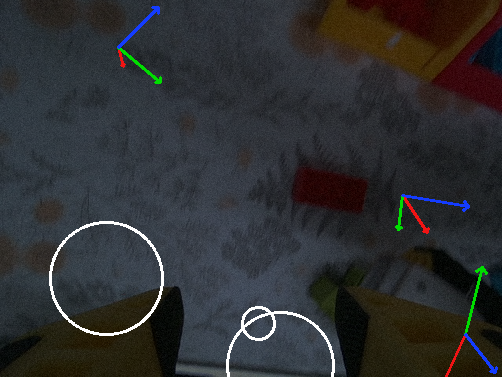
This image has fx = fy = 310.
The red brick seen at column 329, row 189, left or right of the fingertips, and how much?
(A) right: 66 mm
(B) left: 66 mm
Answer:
A
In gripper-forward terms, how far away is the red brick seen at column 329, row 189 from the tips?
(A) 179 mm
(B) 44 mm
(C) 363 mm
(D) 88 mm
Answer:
A
